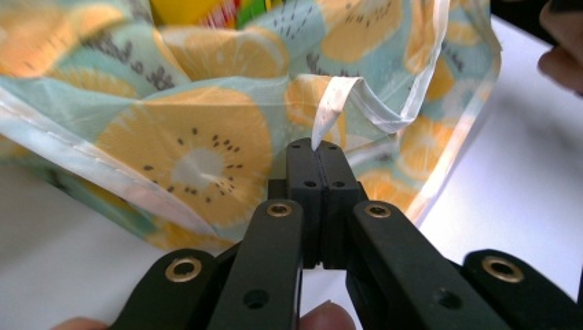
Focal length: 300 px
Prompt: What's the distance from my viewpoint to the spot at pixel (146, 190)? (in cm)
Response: 8.8cm

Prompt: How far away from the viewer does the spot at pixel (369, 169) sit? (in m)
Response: 0.136m

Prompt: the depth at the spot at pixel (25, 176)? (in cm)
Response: 11.9cm

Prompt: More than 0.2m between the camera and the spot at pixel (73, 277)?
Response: nope

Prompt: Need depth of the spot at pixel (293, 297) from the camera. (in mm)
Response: 51mm

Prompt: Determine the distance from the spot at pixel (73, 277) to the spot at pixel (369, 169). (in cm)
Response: 12.2cm

